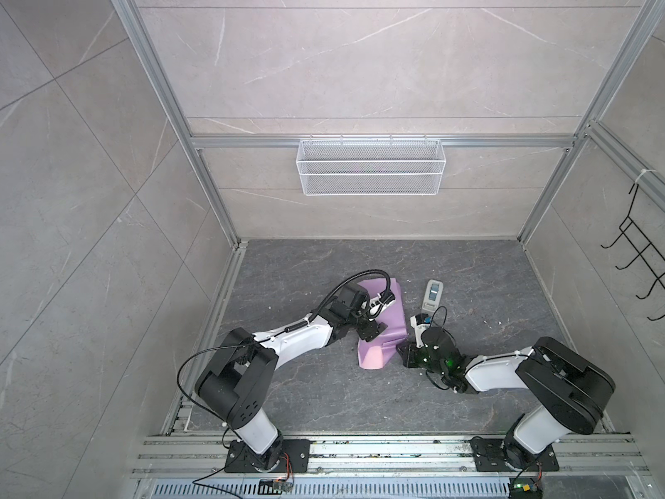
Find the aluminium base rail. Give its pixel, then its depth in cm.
(340, 465), 74.1 cm
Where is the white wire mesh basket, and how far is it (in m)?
(417, 169), 0.903 m
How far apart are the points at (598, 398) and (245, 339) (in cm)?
55.0
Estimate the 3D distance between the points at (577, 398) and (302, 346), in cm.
45.4
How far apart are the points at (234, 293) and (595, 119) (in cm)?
125.5
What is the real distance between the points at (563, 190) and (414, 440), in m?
0.938
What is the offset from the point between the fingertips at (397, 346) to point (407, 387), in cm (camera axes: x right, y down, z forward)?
2.4, 10.2, -5.6
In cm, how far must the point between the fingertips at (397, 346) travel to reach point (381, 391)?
13.6
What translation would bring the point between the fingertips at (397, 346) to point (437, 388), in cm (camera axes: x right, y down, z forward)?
9.3, 8.0, -11.6
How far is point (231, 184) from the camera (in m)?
1.076
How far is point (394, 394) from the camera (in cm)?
84.9
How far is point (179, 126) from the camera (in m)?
0.877
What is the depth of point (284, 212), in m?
1.160
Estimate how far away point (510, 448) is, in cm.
66.4
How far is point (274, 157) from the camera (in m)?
0.991
